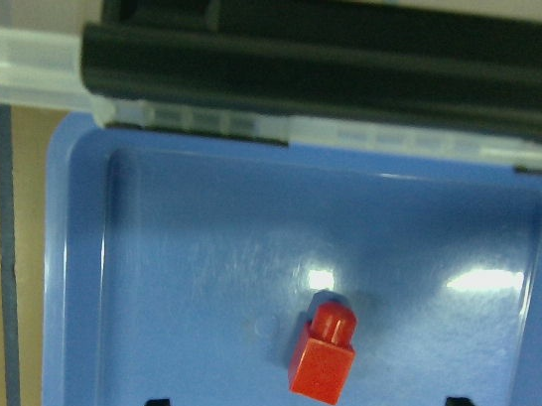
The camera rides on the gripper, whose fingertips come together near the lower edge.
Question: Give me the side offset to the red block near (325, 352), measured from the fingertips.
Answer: 0.018 metres right

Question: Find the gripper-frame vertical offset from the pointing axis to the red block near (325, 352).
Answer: 0.023 metres down

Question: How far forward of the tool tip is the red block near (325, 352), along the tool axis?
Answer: 0.117 metres

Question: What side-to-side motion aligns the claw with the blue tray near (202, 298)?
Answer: 0.061 metres left

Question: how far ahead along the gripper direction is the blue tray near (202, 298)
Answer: 0.146 metres

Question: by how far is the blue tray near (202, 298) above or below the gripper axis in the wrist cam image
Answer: 0.003 metres up

